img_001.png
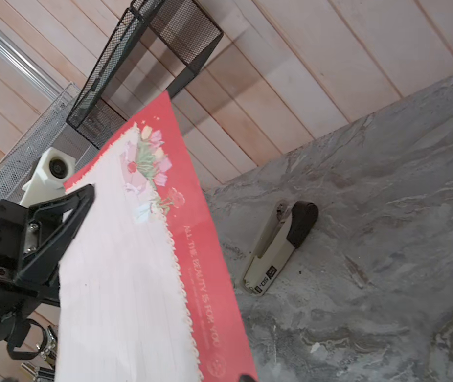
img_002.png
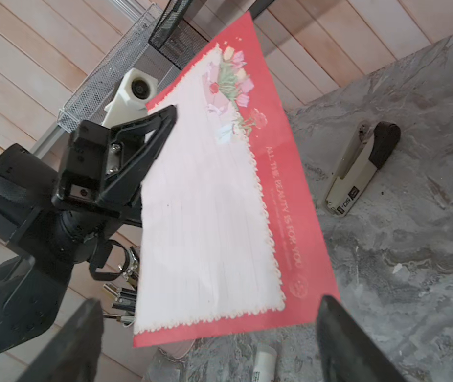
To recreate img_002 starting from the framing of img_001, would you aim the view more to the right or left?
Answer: Left
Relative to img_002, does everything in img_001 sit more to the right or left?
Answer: Left
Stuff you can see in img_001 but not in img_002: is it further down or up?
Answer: Up
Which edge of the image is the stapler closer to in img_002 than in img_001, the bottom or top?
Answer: Top
